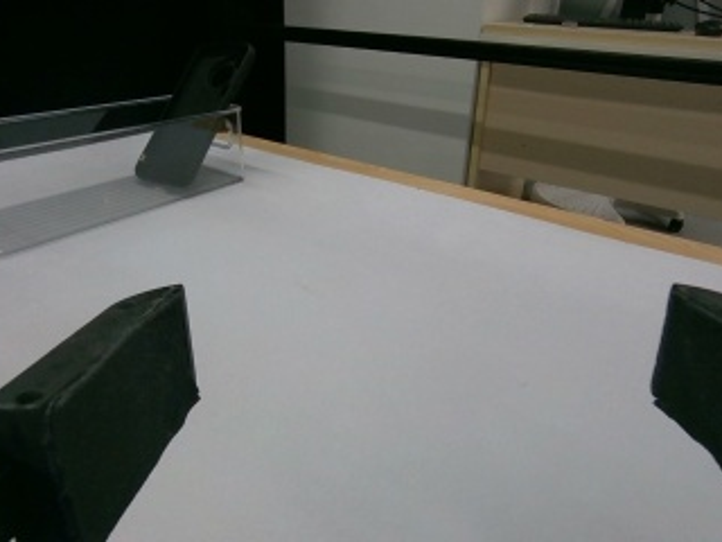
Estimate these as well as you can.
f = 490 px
Between the surface at (312, 208) and the surface at (529, 68), the distance is 46.2 inches.
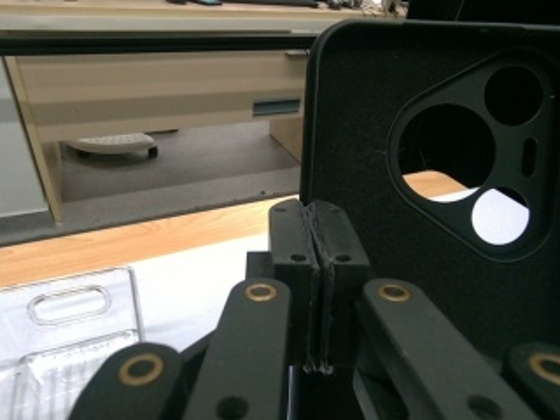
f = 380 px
Between the surface at (116, 258) and the surface at (480, 280), the distance is 15.0 inches.
